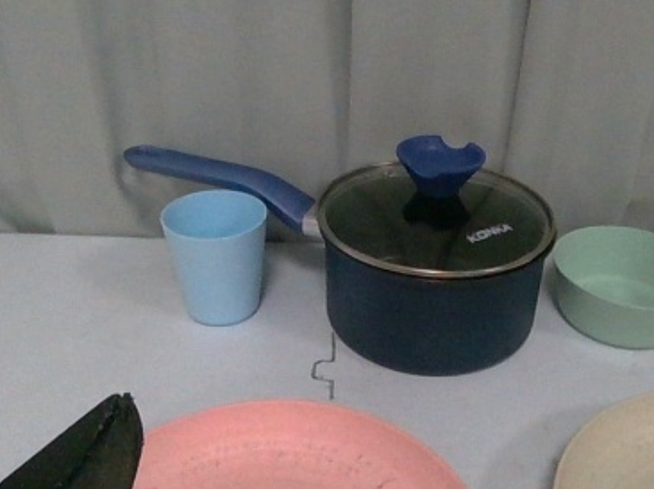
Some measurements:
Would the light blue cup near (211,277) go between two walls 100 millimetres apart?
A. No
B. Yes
B
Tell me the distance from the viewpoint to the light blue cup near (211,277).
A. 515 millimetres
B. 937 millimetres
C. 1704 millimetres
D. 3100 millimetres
A
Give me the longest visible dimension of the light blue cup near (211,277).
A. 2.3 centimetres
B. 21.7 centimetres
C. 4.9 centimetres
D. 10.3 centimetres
D
